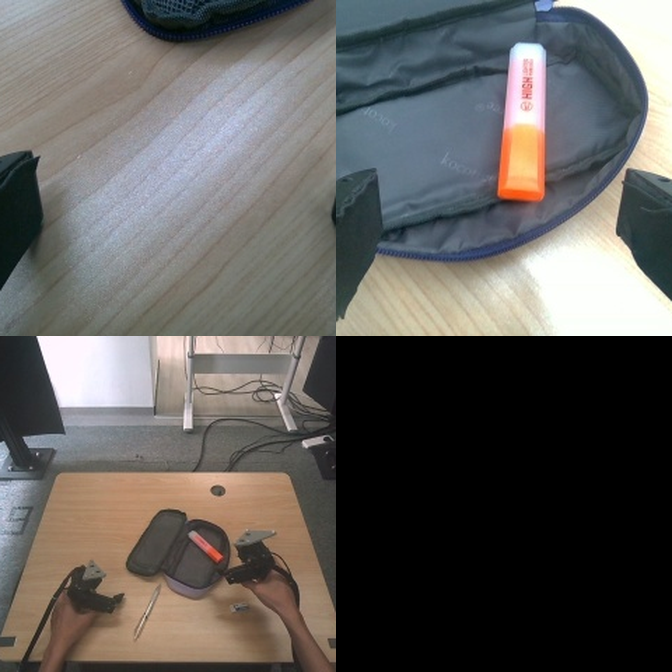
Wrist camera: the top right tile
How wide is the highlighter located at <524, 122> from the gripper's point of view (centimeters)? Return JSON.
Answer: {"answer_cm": 2}
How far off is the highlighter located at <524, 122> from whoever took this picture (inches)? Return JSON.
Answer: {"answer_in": 7}
